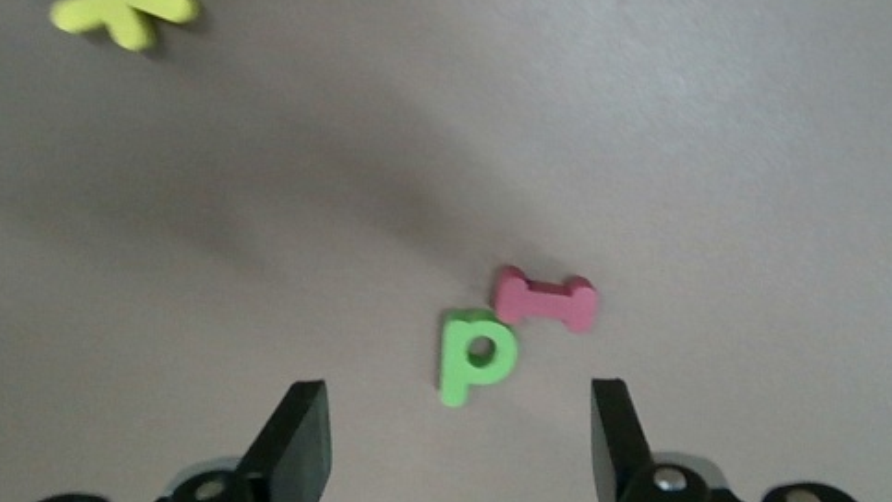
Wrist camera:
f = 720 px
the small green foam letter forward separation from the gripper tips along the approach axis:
2.8 in
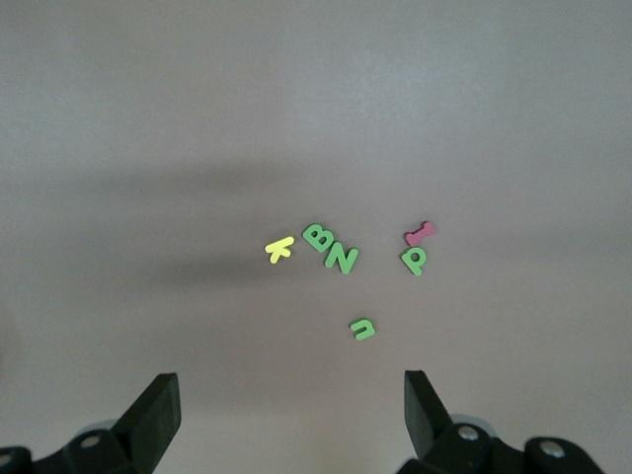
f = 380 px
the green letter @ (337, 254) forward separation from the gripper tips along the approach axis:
10.6 in
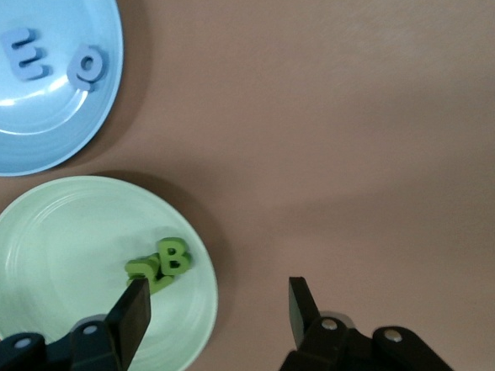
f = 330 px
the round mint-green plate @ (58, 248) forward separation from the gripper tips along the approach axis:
4.7 in
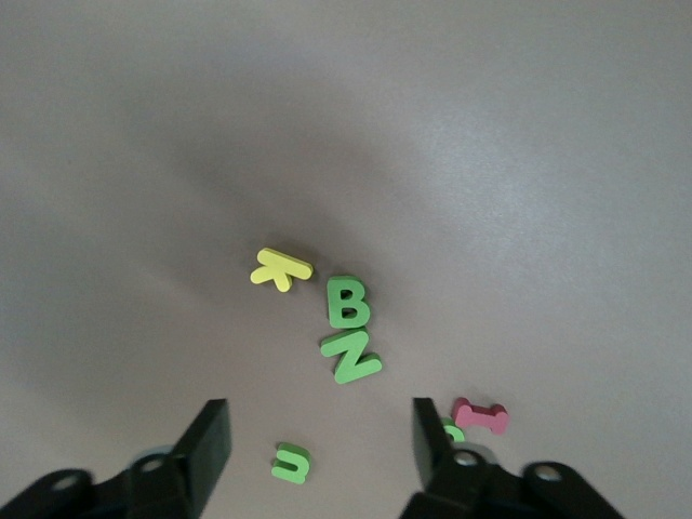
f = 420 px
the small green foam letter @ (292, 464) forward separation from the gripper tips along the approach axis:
4.6 in
